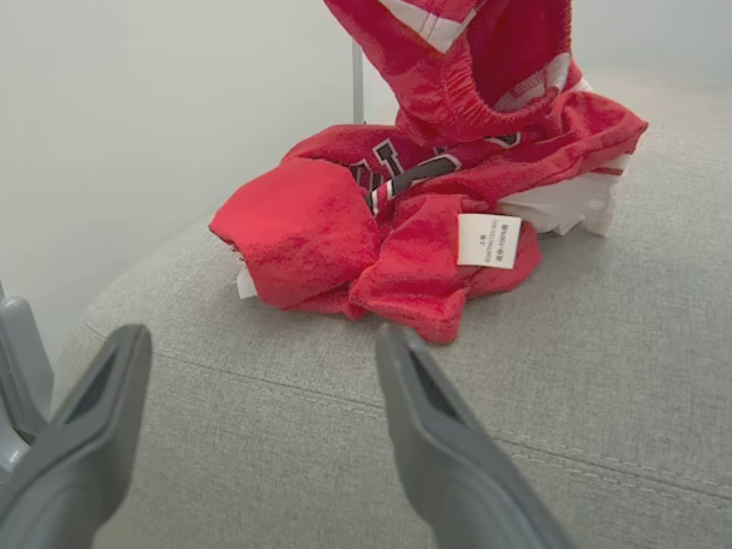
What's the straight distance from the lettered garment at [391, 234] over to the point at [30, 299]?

Roughly 0.511 m.

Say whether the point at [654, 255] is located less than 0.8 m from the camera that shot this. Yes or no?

Yes.

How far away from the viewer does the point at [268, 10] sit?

Roughly 1.046 m.

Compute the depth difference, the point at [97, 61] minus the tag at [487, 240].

Roughly 0.398 m.

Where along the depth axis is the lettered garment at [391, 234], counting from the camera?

Roughly 0.329 m.

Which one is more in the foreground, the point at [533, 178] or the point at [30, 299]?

The point at [533, 178].

